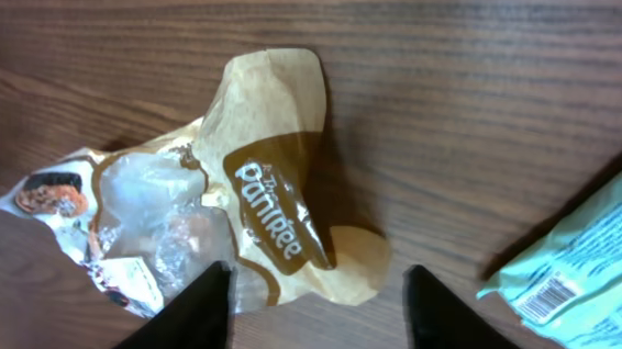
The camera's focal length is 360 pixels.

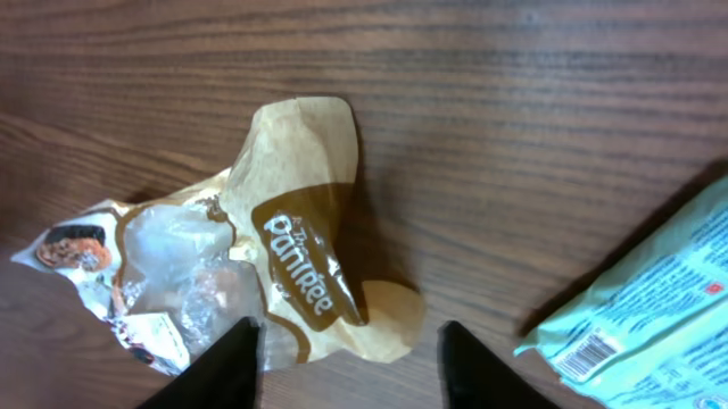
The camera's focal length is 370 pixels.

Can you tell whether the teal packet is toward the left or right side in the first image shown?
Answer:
right
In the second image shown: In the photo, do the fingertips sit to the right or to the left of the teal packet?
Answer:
left
